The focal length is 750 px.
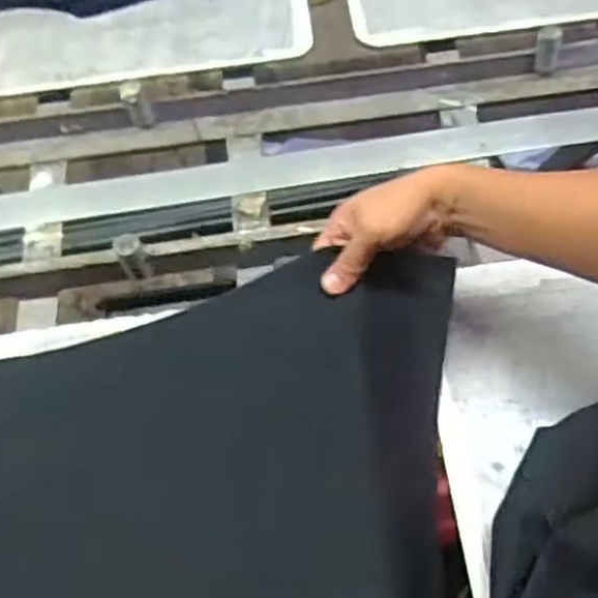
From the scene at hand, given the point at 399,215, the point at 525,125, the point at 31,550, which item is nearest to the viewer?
the point at 399,215

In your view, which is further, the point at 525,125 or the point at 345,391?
the point at 525,125

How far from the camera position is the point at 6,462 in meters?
0.653

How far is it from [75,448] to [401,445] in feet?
0.922

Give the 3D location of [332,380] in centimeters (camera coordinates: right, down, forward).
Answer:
(3.1, 7.1, 66.7)

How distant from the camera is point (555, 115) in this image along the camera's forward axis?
806mm

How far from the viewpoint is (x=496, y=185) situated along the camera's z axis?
56.6 cm

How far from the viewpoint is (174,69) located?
87.8 cm

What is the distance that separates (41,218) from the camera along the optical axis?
2.680 ft

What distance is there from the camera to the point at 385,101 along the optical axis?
855mm

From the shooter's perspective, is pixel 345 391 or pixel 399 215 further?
pixel 345 391

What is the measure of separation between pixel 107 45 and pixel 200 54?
109mm

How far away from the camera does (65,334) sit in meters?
0.726

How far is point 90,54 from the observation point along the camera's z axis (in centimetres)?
88.5

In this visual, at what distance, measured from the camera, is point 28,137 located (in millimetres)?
866

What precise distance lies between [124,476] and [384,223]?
31.2 cm

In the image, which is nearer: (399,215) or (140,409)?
(399,215)

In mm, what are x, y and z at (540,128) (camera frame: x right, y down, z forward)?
(268, -188, 808)

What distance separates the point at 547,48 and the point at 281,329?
46.3cm

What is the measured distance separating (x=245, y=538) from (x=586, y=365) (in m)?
0.334

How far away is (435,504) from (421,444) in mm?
53

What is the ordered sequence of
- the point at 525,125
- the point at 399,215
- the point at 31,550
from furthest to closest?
the point at 525,125 > the point at 31,550 > the point at 399,215

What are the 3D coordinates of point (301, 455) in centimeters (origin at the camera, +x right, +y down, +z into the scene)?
(0.4, 13.8, 67.3)
